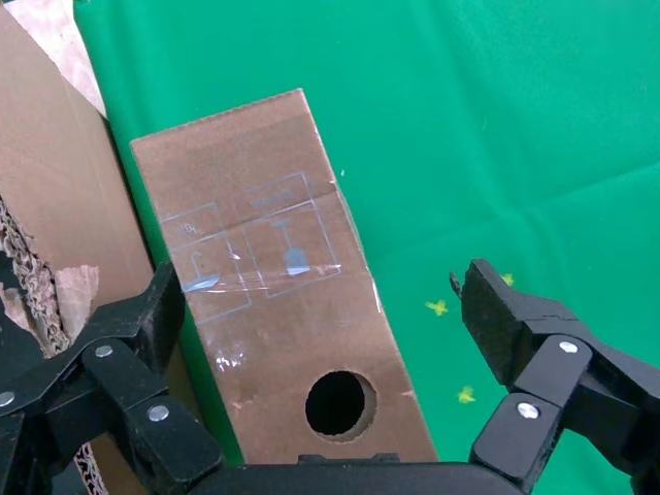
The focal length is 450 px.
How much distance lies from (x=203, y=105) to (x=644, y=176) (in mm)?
387

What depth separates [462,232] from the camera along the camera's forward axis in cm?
38.8

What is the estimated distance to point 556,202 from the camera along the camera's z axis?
404 mm

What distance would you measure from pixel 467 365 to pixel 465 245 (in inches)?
4.05

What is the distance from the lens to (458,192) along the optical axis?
387mm

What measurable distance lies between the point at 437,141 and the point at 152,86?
0.234 metres

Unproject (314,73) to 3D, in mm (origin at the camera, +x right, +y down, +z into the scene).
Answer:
(-13, -140, 361)

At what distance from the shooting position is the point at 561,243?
40.5 cm

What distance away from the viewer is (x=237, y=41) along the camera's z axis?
350mm

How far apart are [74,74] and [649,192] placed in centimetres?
49.4

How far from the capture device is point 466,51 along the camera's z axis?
0.387 metres

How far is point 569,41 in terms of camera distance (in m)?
0.406

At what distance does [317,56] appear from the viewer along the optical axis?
14.24 inches

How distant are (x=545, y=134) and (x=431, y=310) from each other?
181mm

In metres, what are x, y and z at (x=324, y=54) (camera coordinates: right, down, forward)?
(-0.005, -0.156, 0.363)

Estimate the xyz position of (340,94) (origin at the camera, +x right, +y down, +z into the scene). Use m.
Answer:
(0.008, -0.124, 0.366)

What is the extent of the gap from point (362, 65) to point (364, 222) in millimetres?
127

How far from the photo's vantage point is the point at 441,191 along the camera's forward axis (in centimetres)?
38.4
